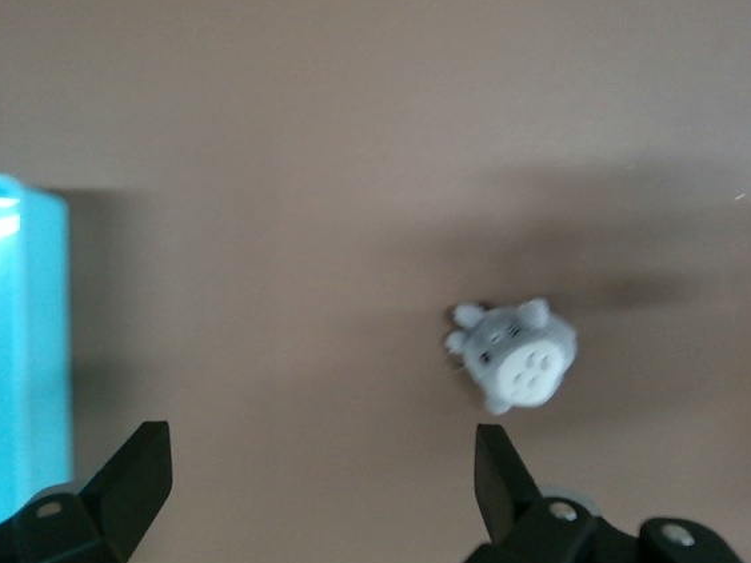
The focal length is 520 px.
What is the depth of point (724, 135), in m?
0.528
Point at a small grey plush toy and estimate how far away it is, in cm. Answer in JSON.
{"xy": [518, 352], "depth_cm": 42.6}
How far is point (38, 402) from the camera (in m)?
0.365
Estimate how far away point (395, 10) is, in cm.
46.3
